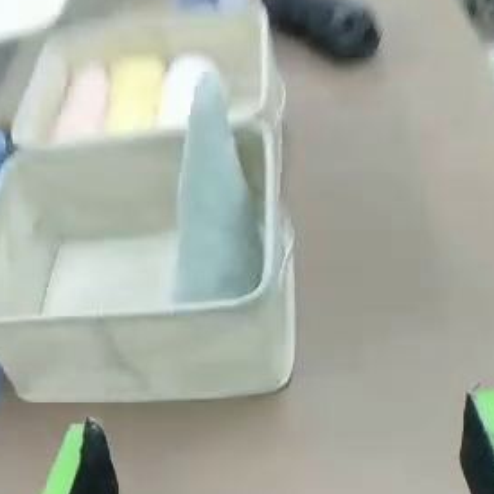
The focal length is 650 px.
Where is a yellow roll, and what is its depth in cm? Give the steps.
Location: (137, 76)
Endpoints: (110, 92), (160, 97)
Size in the image = sqrt((160 - 110)^2 + (97 - 92)^2) = 50 px
Real size ≈ 6.4 cm
Depth = focal length * real size / size in the image = 650 * 6.4 / 50 = 83.2 cm
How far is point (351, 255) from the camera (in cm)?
67.1
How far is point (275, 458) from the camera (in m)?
0.54
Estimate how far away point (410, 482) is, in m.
0.51
